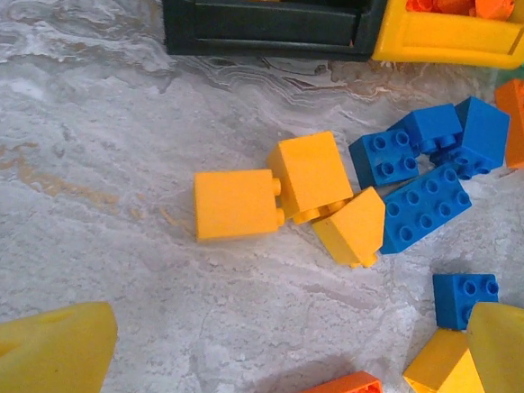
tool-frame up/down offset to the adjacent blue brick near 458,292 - 72 mm down
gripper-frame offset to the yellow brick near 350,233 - 31 mm to the right / 28 mm down / 87 mm forward
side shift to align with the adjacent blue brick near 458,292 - 99 mm to the right
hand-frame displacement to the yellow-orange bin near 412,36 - 74 mm to the right / 64 mm up / 164 mm forward
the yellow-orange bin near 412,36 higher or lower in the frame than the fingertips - higher
